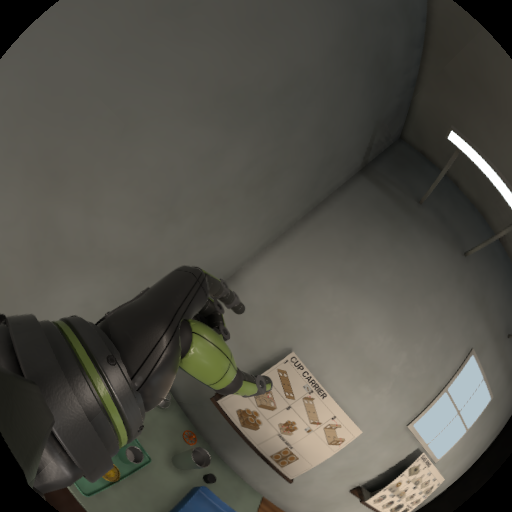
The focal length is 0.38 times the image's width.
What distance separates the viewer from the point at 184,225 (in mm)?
391

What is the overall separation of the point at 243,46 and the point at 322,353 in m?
0.787

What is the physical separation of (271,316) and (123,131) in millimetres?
648

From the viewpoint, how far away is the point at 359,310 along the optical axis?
1.910 ft

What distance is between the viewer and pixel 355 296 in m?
0.600

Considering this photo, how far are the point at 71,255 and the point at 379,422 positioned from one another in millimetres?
1009

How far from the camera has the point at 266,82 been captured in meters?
0.233

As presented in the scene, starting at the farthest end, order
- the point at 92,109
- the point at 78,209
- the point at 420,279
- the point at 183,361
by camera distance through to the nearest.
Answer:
the point at 420,279 → the point at 78,209 → the point at 92,109 → the point at 183,361

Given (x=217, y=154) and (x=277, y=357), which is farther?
(x=277, y=357)

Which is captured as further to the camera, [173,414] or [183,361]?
[173,414]

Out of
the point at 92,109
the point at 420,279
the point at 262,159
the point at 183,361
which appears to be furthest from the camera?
the point at 420,279

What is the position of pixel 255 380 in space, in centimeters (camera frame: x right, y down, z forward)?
(0.0, 9.1, 12.2)

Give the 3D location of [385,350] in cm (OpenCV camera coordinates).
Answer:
(44.7, 32.6, 51.2)

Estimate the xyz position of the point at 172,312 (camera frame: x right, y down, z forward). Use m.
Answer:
(-0.040, 0.027, 0.085)

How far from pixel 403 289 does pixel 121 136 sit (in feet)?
2.792

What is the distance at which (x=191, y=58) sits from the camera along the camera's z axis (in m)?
0.147

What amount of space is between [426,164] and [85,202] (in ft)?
4.232

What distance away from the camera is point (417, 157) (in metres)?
0.678

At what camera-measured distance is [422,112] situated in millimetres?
492

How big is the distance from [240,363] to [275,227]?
0.501 metres

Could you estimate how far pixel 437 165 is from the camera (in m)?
0.624

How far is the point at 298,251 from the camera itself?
70.0 centimetres

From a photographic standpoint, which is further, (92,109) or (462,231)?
(462,231)
